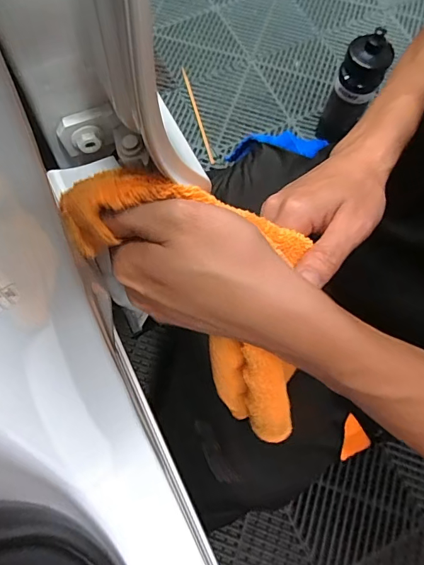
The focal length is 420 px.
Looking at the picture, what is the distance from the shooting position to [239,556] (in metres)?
0.718

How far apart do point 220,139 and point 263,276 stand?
2.614 ft

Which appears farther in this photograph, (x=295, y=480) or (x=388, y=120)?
(x=295, y=480)

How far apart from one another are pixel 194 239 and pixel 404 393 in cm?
13.9

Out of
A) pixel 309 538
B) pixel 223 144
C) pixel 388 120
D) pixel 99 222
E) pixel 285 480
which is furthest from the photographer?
pixel 223 144

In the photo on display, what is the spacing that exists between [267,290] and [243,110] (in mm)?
863

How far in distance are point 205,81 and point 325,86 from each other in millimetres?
290

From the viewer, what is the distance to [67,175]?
25.9 centimetres

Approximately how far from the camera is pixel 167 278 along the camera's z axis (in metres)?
0.229

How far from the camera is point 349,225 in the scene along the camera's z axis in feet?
0.981

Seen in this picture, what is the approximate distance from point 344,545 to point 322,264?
2.072ft

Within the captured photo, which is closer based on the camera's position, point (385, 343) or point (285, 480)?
point (385, 343)

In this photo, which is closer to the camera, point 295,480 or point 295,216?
point 295,216

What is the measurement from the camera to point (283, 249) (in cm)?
29.4

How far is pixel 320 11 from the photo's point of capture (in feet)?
3.560

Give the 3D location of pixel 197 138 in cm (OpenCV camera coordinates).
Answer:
(-3.3, -33.0, 95.0)

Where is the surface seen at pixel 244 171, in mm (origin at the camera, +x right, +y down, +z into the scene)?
(46, -159, 593)

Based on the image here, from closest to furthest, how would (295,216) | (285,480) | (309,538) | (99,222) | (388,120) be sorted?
(99,222) < (295,216) < (388,120) < (285,480) < (309,538)

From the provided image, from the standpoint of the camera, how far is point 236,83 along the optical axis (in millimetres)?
995

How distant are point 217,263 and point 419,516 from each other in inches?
28.49

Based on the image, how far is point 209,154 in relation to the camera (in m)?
0.942

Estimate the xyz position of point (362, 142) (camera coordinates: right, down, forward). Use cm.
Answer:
(12.4, -11.6, 34.7)

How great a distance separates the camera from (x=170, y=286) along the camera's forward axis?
23.2 centimetres
